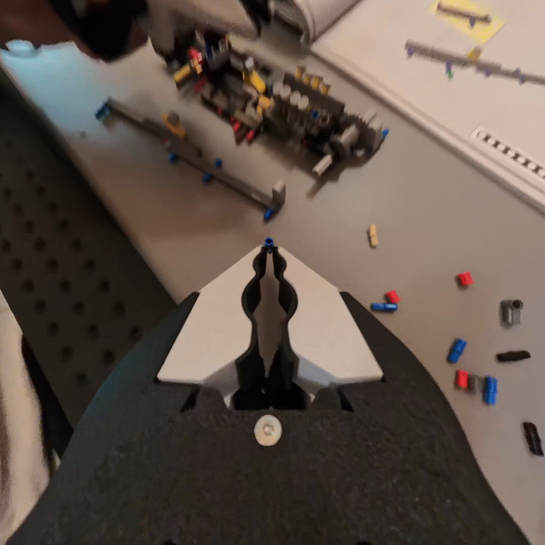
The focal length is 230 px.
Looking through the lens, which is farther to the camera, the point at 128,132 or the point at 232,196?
the point at 128,132

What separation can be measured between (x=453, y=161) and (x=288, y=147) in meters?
0.130

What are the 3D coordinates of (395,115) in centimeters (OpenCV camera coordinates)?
(10.3, -13.1, 19.1)

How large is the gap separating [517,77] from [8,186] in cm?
42.6

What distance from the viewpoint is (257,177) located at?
194 millimetres

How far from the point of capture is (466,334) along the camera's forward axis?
0.501ft

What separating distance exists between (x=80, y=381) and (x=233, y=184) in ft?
0.584

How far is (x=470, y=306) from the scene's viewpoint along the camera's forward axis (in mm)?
156

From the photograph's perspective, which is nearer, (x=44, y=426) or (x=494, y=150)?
(x=494, y=150)

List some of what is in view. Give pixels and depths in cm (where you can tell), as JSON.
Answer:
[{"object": "table", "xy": [413, 236], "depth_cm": 17.0}, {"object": "blue pin", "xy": [268, 242]}, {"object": "half-built chassis", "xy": [283, 118], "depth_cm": 18.6}]

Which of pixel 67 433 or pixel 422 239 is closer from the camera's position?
pixel 422 239

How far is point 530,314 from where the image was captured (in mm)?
151

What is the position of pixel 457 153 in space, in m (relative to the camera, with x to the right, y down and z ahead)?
(0.144, -0.092, 0.178)

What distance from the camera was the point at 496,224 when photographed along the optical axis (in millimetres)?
164

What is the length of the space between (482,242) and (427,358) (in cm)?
9.2

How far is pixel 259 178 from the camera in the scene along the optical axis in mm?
193

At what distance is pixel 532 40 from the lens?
187 millimetres

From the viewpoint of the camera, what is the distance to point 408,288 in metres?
0.163
